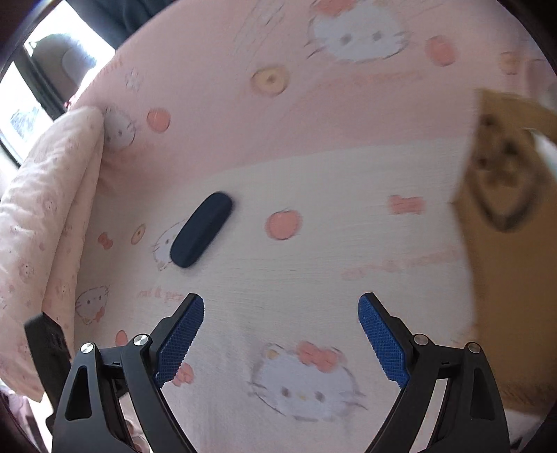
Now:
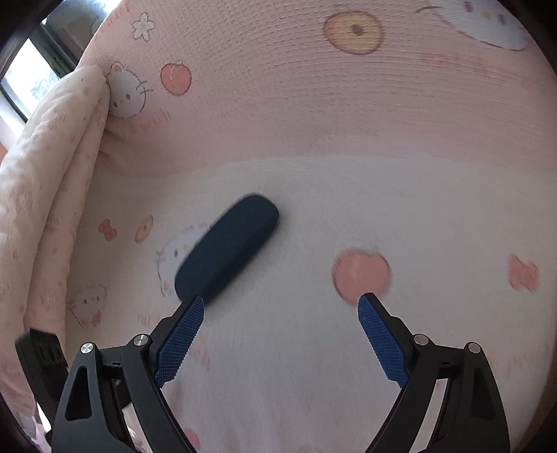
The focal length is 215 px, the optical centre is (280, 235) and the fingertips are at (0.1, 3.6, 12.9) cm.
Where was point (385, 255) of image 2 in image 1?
[298, 210]
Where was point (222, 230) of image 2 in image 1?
[199, 215]
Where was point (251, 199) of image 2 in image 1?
[214, 196]
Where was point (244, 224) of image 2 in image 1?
[212, 209]
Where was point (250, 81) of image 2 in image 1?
[209, 121]
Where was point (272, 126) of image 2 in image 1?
[225, 149]
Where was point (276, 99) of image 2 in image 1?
[227, 131]
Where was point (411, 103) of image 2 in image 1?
[311, 119]
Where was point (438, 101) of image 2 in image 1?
[329, 113]
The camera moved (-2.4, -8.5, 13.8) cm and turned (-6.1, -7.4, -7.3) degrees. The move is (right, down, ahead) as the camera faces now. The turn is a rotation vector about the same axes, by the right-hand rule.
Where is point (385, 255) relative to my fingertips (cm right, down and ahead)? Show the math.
In image 1: (298, 210)
Lens distortion: small
Without the rotation = (298, 210) rotated by (6.1, 7.4, 7.3) degrees = (332, 190)
Shift in y = 190 − 255 = -65 px
Pixels from centre = 190 − 235 = -45 px
Depth = (focal length × move down − pixels from centre × move ahead) / shift = (215 × (-8.5) − (-45) × 13.8) / (-65) = (-1827.5 − (-621)) / (-65) = -1206.5 / (-65) = 18.6 cm
Right of the camera ≈ 10.0 cm
Down from the camera ≈ 1.9 cm
Offset = (right, down, depth) − fingertips = (10.0, 1.9, 18.6) − (0.1, 3.6, 12.9) = (9.9, -1.7, 5.7) cm
Would closing now pinch that exact spot? no
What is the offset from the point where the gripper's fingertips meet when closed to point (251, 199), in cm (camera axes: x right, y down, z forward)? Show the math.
In image 1: (214, 196)
Lens distortion: too large to triangulate
Depth ≈ 24.3 cm
Right of the camera ≈ -3.4 cm
Down from the camera ≈ -4.2 cm
Offset = (right, down, depth) − fingertips = (-3.4, -4.2, 24.3) − (0.1, 3.6, 12.9) = (-3.5, -7.8, 11.4) cm
Would closing now pinch that exact spot? no
